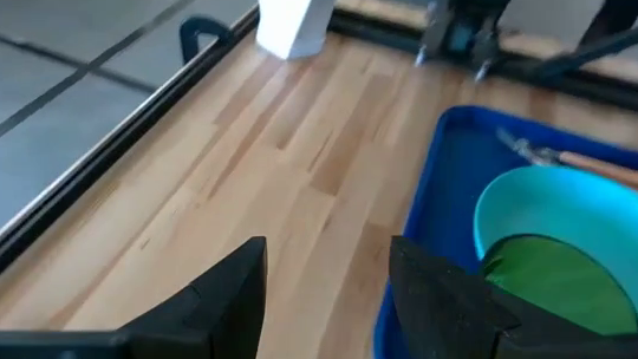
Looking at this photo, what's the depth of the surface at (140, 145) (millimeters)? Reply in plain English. From the lens, the surface at (140, 145) is about 500 mm away.
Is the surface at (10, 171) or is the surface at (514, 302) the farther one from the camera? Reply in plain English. Of the pair the surface at (10, 171) and the surface at (514, 302), the one farther out is the surface at (10, 171).
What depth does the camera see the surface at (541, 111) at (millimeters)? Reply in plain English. The z-distance from the camera to the surface at (541, 111) is 646 mm.
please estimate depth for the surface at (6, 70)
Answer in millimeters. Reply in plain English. From the viewpoint of this photo, the surface at (6, 70) is 1938 mm away.
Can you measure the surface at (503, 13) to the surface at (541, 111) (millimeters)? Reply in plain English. Between the surface at (503, 13) and the surface at (541, 111), the distance is 170 mm.
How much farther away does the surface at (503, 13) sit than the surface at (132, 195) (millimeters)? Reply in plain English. Seen from the camera, the surface at (503, 13) lies further off than the surface at (132, 195) by about 186 mm.
